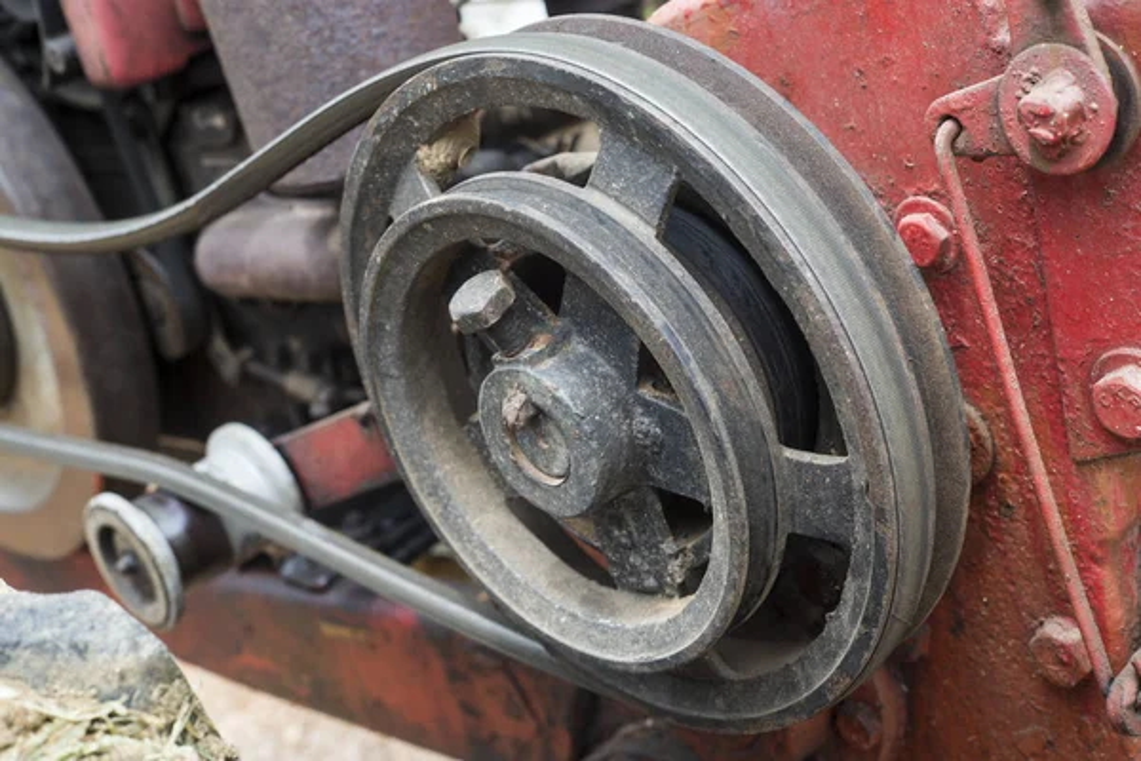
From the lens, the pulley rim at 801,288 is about 56 centimetres away.
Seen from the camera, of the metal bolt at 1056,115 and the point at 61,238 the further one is the point at 61,238.
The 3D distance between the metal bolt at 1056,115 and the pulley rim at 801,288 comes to 9 centimetres.
